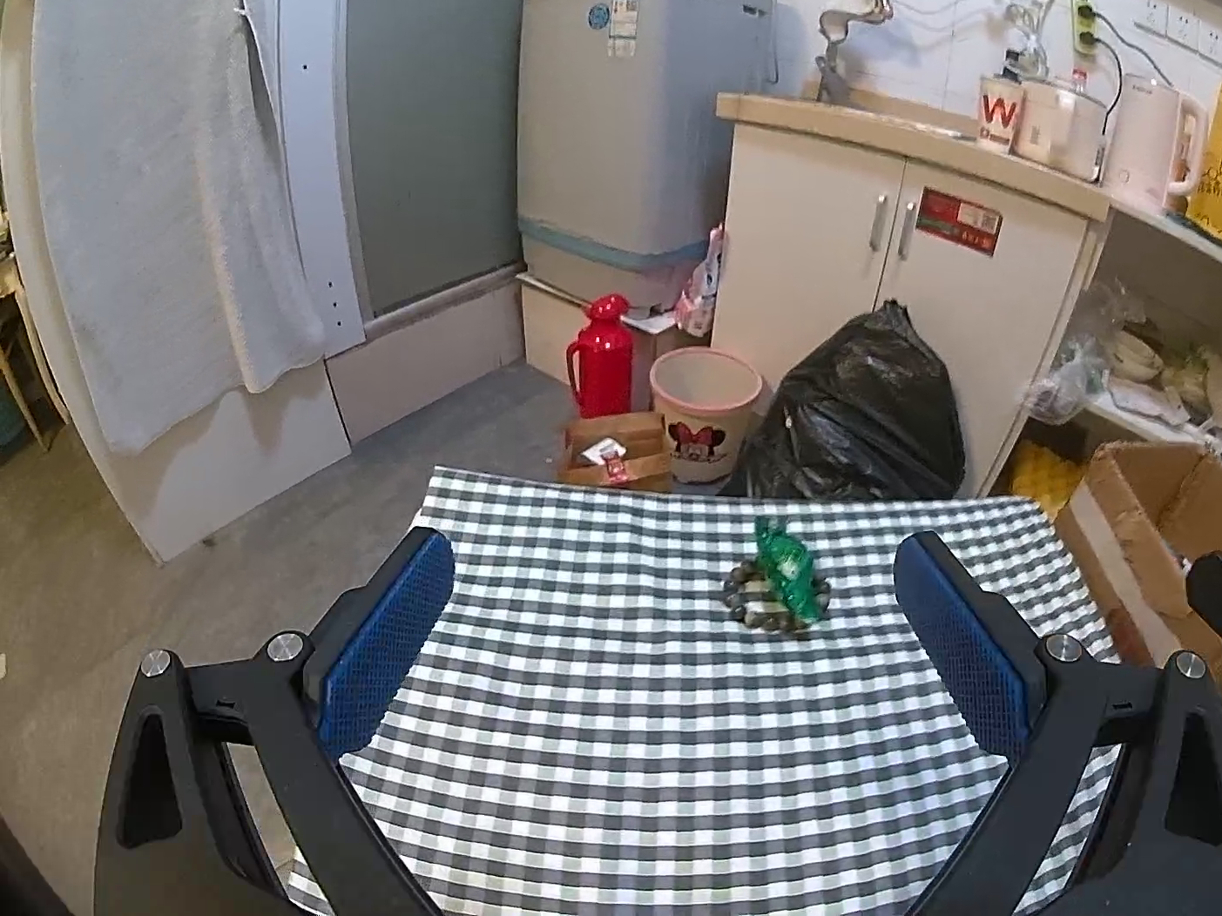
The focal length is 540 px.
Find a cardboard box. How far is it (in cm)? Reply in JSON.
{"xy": [642, 469], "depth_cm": 87.0}
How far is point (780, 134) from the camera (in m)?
0.919
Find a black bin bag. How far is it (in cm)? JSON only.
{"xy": [865, 418], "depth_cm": 89.1}
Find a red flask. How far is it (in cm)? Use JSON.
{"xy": [604, 352], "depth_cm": 110.2}
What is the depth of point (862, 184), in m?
0.865
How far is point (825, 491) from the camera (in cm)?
89.6
